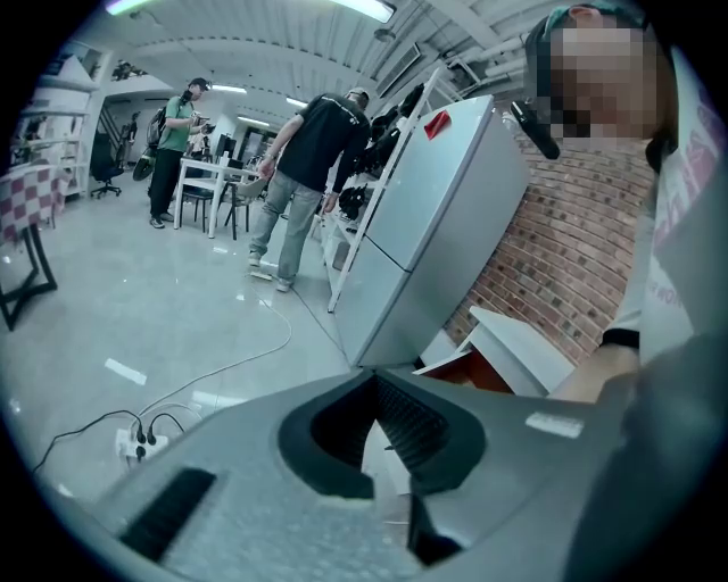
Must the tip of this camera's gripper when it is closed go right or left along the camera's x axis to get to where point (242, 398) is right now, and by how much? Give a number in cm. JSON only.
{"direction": "left", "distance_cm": 54.7}

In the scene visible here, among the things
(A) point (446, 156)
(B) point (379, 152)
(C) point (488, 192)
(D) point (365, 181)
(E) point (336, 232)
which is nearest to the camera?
(A) point (446, 156)

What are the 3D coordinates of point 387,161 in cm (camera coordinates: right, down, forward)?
(11.1, -80.0, 95.5)

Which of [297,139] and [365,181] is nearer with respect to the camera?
[297,139]

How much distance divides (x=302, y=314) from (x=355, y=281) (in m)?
0.475

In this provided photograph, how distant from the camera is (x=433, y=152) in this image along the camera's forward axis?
0.631m

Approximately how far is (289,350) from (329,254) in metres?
1.147

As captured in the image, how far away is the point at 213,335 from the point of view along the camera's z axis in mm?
702

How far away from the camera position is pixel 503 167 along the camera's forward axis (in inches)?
22.41

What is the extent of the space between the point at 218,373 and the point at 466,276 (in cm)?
133.3

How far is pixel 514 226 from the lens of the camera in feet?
2.618

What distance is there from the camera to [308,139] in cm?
81.6

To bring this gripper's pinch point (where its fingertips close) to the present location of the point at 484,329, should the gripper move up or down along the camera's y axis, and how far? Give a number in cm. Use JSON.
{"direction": "down", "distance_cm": 6.3}

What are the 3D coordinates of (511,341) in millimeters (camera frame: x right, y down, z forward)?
(332, 130, 324)

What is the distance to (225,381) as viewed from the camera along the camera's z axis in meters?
0.566

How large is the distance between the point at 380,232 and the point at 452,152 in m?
0.517

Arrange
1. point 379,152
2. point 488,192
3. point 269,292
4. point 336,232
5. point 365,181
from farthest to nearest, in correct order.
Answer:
point 336,232 → point 365,181 → point 269,292 → point 379,152 → point 488,192

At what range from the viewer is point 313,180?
0.967 meters

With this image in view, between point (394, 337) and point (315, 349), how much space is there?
473mm

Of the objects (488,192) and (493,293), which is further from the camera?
(493,293)

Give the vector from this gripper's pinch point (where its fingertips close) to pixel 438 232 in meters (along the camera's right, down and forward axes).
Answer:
(0.268, -0.271, 0.536)

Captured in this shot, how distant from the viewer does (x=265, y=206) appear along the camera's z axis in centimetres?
110.9

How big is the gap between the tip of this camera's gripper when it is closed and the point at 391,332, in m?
0.810

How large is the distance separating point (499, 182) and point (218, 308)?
1.678 m

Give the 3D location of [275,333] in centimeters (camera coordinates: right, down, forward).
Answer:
(-56.2, 28.4, 92.9)

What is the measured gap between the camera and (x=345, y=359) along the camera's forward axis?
100.0cm

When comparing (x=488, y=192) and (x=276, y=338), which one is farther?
(x=276, y=338)
